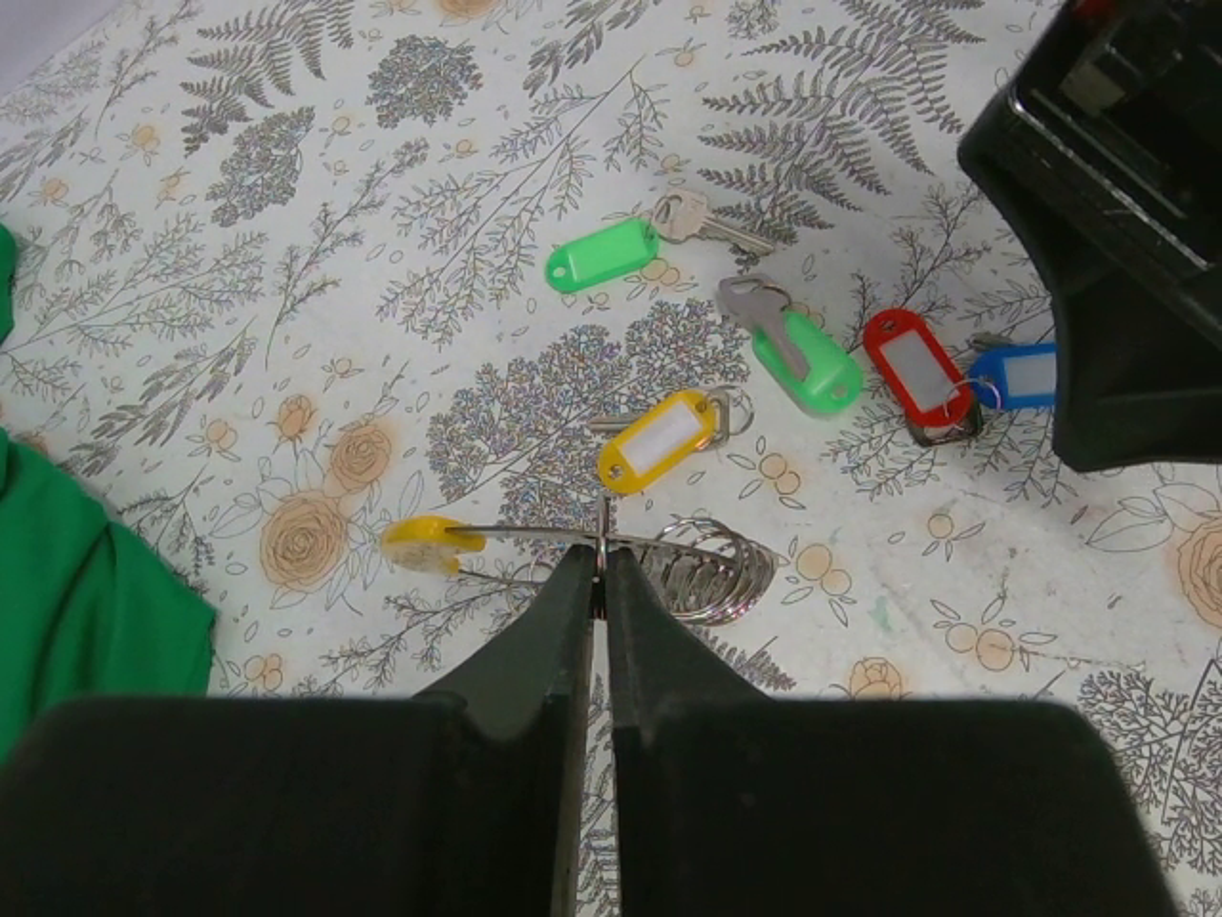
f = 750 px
Which of the yellow tag @ (x=680, y=425) or the red-tagged key @ (x=905, y=352) would a right-to-left scan of the image pass over second?

The yellow tag

After rotating the image 360 degrees, does the yellow tag @ (x=680, y=425) appear to the left of the red-tagged key @ (x=905, y=352)?

Yes

Should the camera pan right to bring the blue-tagged key @ (x=1012, y=377) to the centre of the shot?

Yes

